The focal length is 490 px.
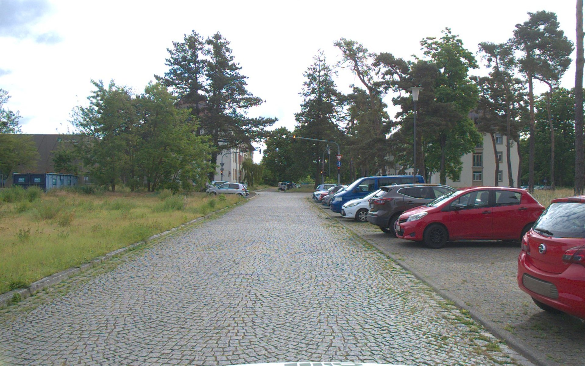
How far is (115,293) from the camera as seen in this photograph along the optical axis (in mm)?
7029

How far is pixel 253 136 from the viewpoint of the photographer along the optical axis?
207 feet

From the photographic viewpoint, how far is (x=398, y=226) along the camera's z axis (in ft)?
43.5

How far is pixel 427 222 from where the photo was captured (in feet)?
40.7

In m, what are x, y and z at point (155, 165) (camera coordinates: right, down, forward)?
(-12.96, -1.24, 45.02)

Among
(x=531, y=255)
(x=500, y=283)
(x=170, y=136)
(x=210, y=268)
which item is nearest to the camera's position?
(x=531, y=255)

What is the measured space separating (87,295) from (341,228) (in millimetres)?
12531

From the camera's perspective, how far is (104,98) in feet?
146

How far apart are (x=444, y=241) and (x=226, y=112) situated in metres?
60.7

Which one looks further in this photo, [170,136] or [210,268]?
[170,136]

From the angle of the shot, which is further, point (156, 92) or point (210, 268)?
point (156, 92)

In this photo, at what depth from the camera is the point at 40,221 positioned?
18244 millimetres

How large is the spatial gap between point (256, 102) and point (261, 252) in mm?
58670

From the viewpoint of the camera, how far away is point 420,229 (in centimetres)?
1243

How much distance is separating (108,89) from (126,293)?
135ft

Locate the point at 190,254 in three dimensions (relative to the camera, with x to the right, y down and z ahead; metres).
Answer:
(-2.34, 1.55, 10.79)

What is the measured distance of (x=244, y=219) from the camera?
2185 centimetres

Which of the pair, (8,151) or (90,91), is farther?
(8,151)

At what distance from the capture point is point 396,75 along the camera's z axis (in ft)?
158

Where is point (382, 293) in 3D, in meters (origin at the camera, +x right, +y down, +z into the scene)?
(1.25, 1.57, 7.18)

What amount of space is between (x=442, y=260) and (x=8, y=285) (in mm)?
7934

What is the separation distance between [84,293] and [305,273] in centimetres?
348

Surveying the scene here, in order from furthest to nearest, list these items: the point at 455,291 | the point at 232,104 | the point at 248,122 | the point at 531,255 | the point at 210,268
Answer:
the point at 248,122
the point at 232,104
the point at 210,268
the point at 455,291
the point at 531,255
